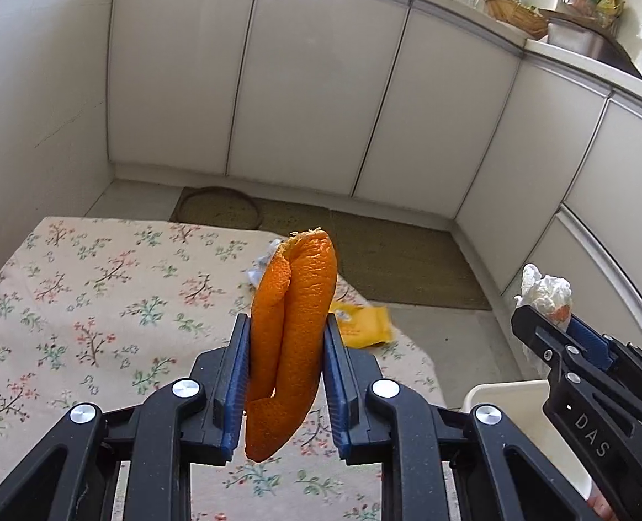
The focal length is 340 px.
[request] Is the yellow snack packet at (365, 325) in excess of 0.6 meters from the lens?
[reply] Nope
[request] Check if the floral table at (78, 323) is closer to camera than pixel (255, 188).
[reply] Yep
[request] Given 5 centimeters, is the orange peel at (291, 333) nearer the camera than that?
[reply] Nope
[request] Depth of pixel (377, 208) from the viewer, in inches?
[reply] Maybe 44.6 inches.
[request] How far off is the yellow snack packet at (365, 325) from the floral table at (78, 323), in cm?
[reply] My estimate is 34.8 centimeters.
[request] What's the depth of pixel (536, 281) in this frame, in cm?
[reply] 16.5 centimeters, roughly.
